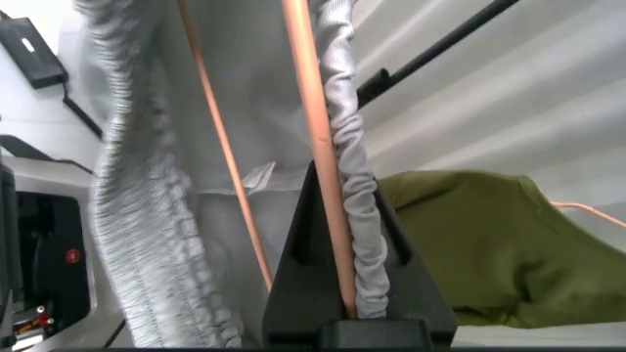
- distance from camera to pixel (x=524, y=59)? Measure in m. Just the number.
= 0.982
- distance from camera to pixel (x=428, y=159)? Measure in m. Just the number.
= 1.283
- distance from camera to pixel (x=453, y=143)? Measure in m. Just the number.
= 1.185
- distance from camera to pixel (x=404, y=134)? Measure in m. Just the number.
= 1.365
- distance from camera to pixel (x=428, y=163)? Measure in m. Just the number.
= 1.284
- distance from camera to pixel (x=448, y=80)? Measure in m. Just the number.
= 1.212
